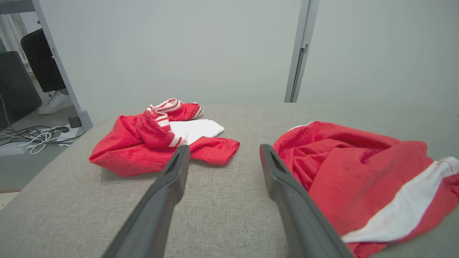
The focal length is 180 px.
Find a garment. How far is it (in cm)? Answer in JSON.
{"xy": [134, 151], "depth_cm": 24.5}
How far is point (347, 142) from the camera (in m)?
0.267
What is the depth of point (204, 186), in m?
0.245
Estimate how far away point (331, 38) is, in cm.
71.1
